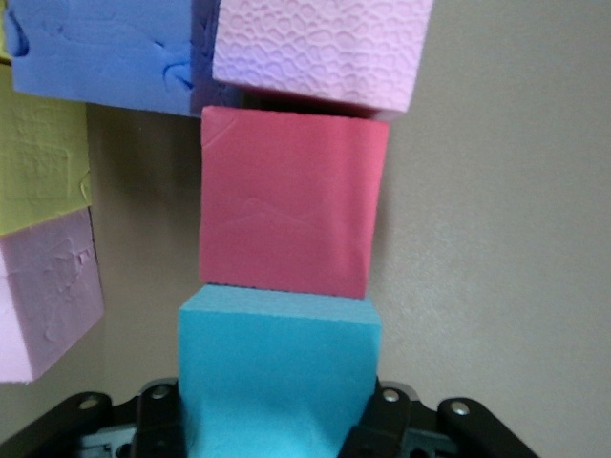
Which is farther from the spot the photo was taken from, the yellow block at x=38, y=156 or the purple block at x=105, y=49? The yellow block.
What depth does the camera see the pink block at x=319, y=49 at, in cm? 10.3 centimetres.
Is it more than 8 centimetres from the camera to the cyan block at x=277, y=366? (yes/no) Yes.
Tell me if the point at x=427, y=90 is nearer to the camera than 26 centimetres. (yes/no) Yes.
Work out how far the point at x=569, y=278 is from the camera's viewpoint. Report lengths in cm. 17.8 centimetres.
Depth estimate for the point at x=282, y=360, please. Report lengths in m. 0.105 metres.
